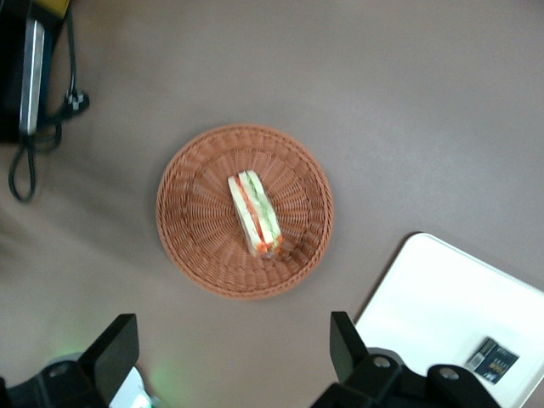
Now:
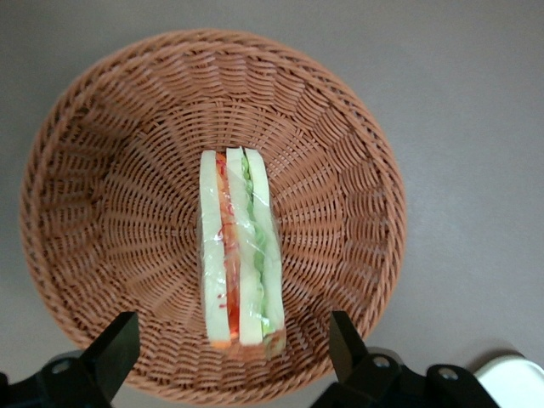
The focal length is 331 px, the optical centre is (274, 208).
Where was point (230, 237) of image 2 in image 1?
[251, 209]
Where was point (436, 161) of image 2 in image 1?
[340, 148]
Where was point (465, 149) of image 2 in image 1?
[352, 138]
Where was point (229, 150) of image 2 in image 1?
[239, 174]
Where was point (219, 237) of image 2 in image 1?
[246, 210]
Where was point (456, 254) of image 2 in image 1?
[367, 190]
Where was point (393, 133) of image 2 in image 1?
[315, 142]
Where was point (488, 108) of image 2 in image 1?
[355, 116]
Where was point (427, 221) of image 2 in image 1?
[346, 178]
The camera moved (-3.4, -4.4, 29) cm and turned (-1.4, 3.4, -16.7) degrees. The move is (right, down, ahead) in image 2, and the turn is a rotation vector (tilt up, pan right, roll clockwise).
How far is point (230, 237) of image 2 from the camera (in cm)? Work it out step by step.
Same point in image 1: (251, 209)
Lens distortion: small
Without the rotation = (251, 209) rotated by (1.4, -3.4, 16.7) degrees = (233, 191)
Shift in y = 191 - 237 = -46 px
Pixels from centre = 191 - 208 = -17 px
Depth = (focal length × move down - pixels from centre × move ahead) / shift = (331 × (-4.4) - (-17) × 29) / (-46) = (-1456.4 - (-493)) / (-46) = -963.4 / (-46) = 20.9 cm
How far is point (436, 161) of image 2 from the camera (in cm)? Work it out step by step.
Same point in image 1: (340, 148)
Lens distortion: small
Without the rotation = (340, 148) rotated by (1.4, -3.4, 16.7) degrees = (336, 159)
Shift in x = 336 - 436 = -100 px
Pixels from centre = 336 - 274 = 62 px
Depth = (focal length × move right - pixels from centre × move ahead) / shift = (331 × (-3.4) - 62 × 29) / (-100) = (-1125.4 - 1798) / (-100) = -2923.4 / (-100) = 29.2 cm
